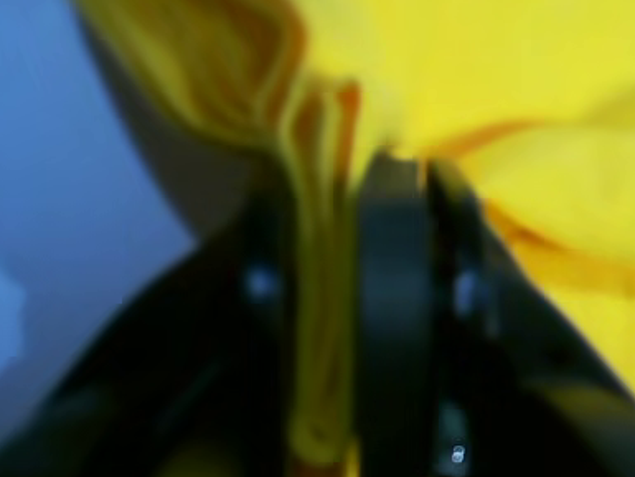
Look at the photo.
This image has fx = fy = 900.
### Is point 597,126 less than 6.7 centimetres out from the lens? True or false?
false

### Need depth of point 193,395 from the camera.
~8.1 centimetres

### Is it point 65,157 or point 170,425 that's closer to the camera?
point 170,425

